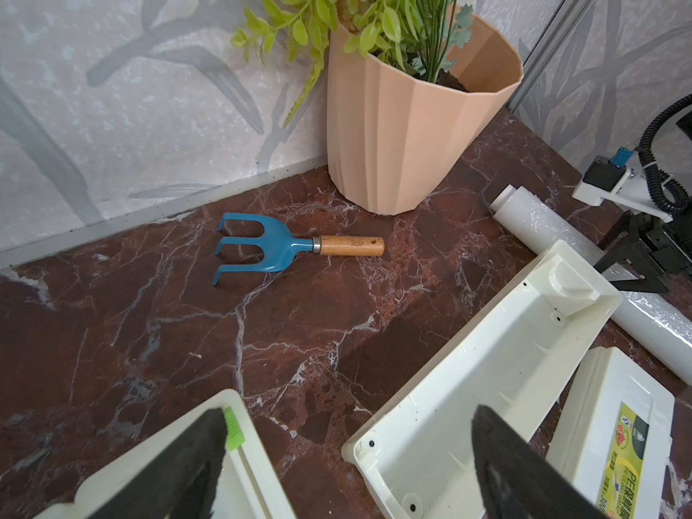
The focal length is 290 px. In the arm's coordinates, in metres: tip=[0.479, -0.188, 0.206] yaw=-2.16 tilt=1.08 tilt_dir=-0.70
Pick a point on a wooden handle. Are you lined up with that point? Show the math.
Wooden handle: pixel (335, 245)
Spot straight below the gripper: (302, 453)
Error right in the picture ≈ 0.021 m
Error up in the picture ≈ 0.191 m
Picture right, in the arm's axes = (cos(yaw), sin(yaw)) = (cos(-2.16), sin(-2.16)) = (-0.556, -0.831)
Picture up, in the arm's axes = (-sin(yaw), cos(yaw)) = (0.831, -0.556)
Move = error right × picture right + error up × picture up = 0.021 × (-0.556, -0.831) + 0.191 × (0.831, -0.556) = (0.147, -0.124) m
Goal = tip + move = (0.479, -0.188) + (0.147, -0.124) = (0.626, -0.312) m
Distance to move = √(0.147² + (-0.124)²) = 0.192 m
Lined up (within 0.02 m)? 0.192 ≥ 0.02, so no
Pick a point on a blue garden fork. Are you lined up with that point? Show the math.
Blue garden fork: pixel (277, 242)
Spot straight below the gripper: (302, 453)
Error right in the picture ≈ -0.044 m
Error up in the picture ≈ 0.187 m
Picture right, in the arm's axes = (cos(yaw), sin(yaw)) = (cos(-2.16), sin(-2.16)) = (-0.556, -0.831)
Picture up, in the arm's axes = (-sin(yaw), cos(yaw)) = (0.831, -0.556)
Move = error right × picture right + error up × picture up = -0.044 × (-0.556, -0.831) + 0.187 × (0.831, -0.556) = (0.180, -0.067) m
Goal = tip + move = (0.479, -0.188) + (0.180, -0.067) = (0.659, -0.255) m
Distance to move = √(0.180² + (-0.067)²) = 0.192 m
Lined up (within 0.02 m)? 0.192 ≥ 0.02, so no
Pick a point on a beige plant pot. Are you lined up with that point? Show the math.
Beige plant pot: pixel (405, 125)
Spot straight below the gripper: (302, 453)
Error right in the picture ≈ 0.064 m
Error up in the picture ≈ 0.235 m
Picture right, in the arm's axes = (cos(yaw), sin(yaw)) = (cos(-2.16), sin(-2.16)) = (-0.556, -0.831)
Picture up, in the arm's axes = (-sin(yaw), cos(yaw)) = (0.831, -0.556)
Move = error right × picture right + error up × picture up = 0.064 × (-0.556, -0.831) + 0.235 × (0.831, -0.556) = (0.160, -0.184) m
Goal = tip + move = (0.479, -0.188) + (0.160, -0.184) = (0.639, -0.372) m
Distance to move = √(0.160² + (-0.184)²) = 0.244 m
Lined up (within 0.02 m)? 0.244 ≥ 0.02, so no
